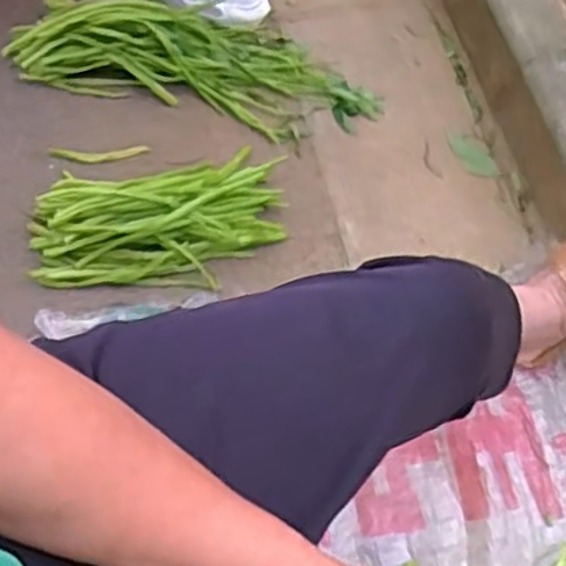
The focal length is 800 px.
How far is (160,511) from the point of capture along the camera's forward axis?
1.213ft

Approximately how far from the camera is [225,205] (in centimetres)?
90.3

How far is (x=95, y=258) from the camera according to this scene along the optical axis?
0.876 metres

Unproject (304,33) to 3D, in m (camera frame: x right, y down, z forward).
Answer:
(0.030, -0.341, 1.067)

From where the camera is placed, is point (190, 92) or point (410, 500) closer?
point (410, 500)

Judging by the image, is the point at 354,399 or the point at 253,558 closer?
the point at 253,558

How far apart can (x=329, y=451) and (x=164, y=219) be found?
434mm

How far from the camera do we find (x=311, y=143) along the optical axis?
3.276 feet

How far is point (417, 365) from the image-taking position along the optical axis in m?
0.507

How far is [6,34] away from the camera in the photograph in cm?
95.5

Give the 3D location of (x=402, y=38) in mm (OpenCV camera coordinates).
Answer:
(162, -332, 1071)

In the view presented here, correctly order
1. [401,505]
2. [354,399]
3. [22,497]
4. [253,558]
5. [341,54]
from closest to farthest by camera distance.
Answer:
1. [22,497]
2. [253,558]
3. [354,399]
4. [401,505]
5. [341,54]

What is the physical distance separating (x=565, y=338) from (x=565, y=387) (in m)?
0.073

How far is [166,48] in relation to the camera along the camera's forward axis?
0.958 meters

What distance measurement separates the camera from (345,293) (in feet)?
1.686

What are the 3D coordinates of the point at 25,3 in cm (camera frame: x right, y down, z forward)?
(-33.6, -36.4, 98.3)

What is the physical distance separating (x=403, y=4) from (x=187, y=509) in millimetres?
893

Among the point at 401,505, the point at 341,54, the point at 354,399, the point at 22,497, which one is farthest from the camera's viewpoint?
the point at 341,54

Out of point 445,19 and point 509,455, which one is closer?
point 509,455

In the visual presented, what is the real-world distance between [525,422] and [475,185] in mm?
290

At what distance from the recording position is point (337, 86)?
3.361 feet

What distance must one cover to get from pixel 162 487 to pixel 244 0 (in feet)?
2.554

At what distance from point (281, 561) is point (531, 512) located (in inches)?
21.67
